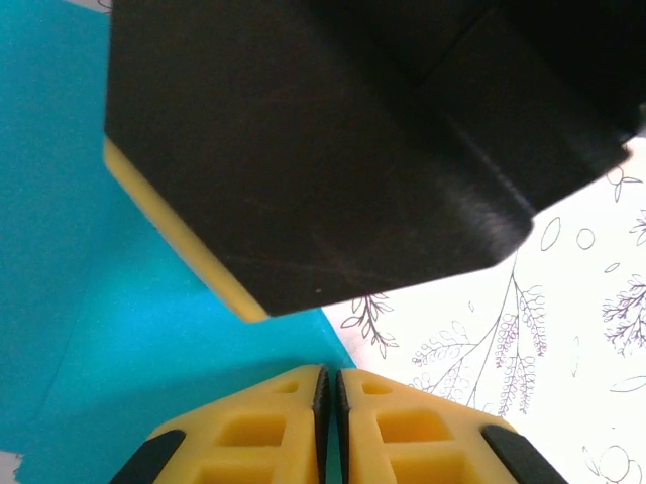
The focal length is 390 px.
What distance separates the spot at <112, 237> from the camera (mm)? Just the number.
91
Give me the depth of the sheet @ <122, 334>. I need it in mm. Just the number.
89
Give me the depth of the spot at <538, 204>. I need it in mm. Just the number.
41
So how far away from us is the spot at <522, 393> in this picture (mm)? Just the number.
103
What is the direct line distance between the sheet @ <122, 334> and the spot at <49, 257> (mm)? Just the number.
24
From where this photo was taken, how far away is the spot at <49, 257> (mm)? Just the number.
89
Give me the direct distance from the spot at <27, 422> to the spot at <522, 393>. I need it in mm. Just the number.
118
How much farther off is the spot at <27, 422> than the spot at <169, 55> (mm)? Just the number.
38
